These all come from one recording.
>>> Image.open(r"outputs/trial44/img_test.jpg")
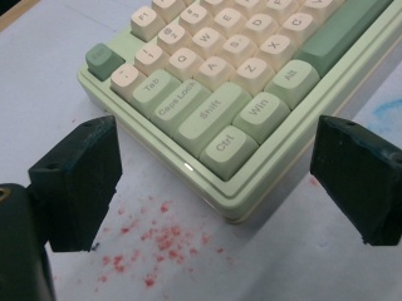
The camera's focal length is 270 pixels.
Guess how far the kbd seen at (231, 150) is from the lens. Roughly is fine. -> 5 inches
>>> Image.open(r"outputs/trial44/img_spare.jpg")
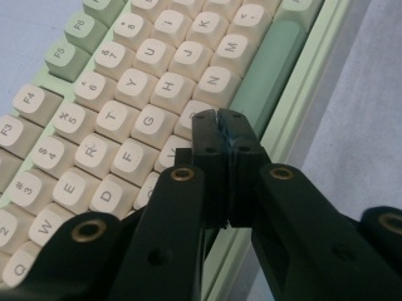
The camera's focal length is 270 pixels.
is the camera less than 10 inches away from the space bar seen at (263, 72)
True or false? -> True
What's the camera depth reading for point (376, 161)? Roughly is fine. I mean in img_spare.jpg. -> 5 inches
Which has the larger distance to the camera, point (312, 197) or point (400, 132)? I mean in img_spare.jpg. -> Point (400, 132)
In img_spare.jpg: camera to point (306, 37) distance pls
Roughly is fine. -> 5 inches
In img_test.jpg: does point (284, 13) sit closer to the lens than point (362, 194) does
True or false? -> False
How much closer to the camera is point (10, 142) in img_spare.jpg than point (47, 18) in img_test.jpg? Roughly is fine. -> 6 inches
